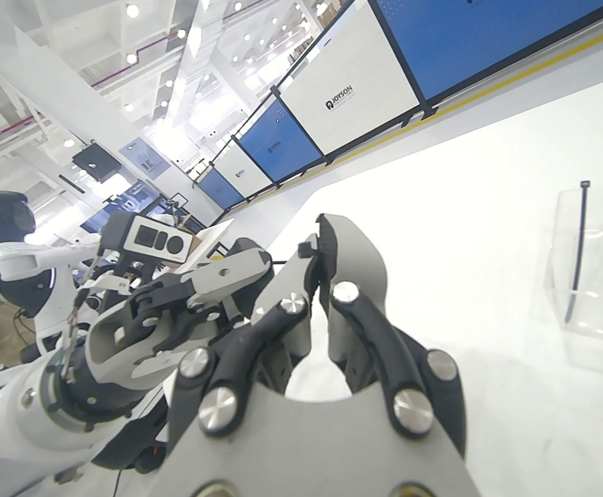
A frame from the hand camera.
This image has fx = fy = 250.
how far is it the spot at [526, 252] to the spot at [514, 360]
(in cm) Around 9.6 cm
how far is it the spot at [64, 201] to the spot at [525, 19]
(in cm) Around 582.3 cm
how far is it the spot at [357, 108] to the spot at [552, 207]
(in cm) Around 255.3 cm
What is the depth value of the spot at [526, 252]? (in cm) Around 19.2 cm
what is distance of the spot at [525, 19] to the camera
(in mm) Around 1257 mm
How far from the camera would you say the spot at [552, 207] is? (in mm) Around 198 mm
